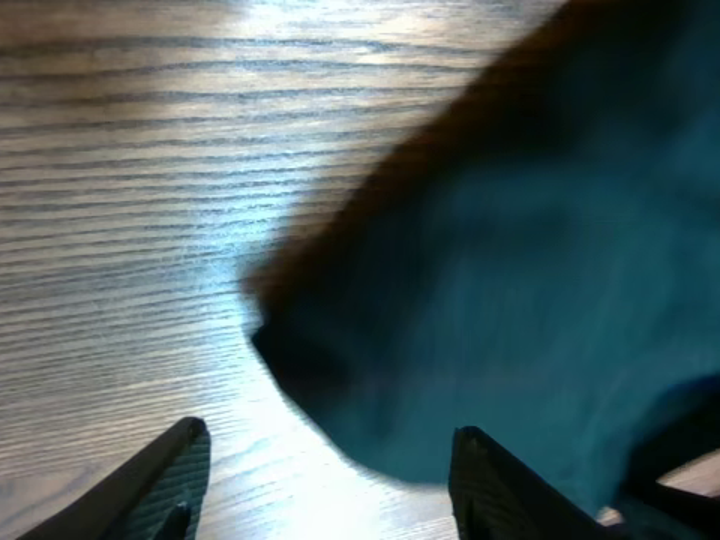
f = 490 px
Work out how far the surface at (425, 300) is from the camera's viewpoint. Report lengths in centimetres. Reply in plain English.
The surface at (425, 300) appears at a camera distance of 14.8 cm.
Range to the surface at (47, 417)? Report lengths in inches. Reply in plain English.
The surface at (47, 417) appears at a camera distance of 6.3 in.
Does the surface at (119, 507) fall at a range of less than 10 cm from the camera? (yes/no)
yes
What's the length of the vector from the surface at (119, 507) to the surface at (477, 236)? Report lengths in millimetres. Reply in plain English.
The Euclidean distance from the surface at (119, 507) to the surface at (477, 236) measures 114 mm.
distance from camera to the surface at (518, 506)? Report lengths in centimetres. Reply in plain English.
Seen from the camera, the surface at (518, 506) lies at a depth of 6.4 cm.
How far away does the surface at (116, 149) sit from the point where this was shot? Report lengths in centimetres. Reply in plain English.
Looking through the camera, the surface at (116, 149) is about 11.5 cm away.
